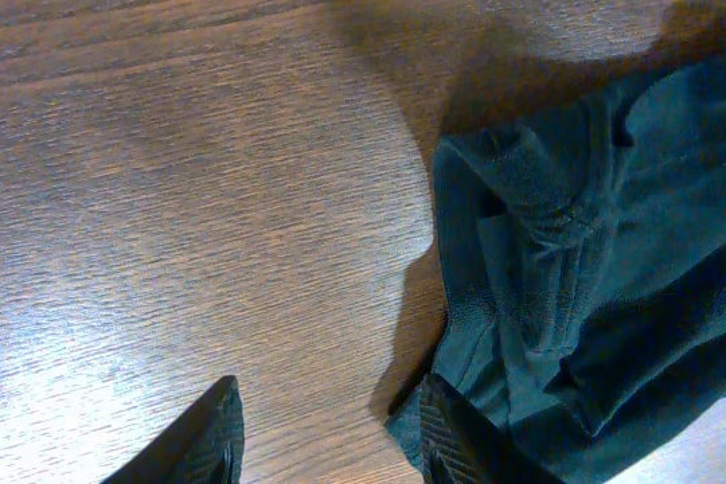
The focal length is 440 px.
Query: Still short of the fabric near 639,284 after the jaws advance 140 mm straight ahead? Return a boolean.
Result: False
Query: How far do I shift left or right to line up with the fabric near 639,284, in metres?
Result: 0.11 to the right
